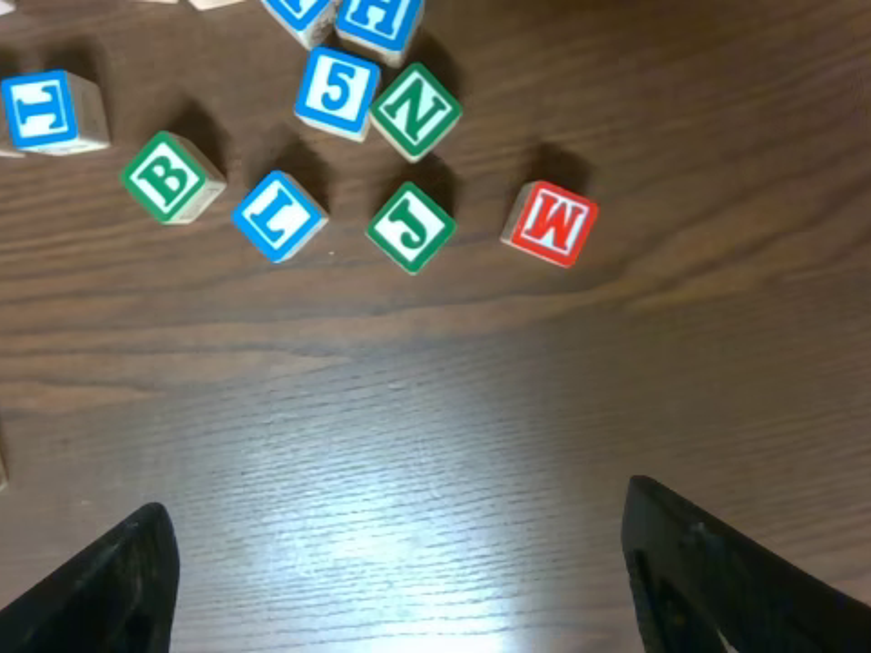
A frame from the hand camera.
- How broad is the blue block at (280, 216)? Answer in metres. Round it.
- Maybe 0.03m.
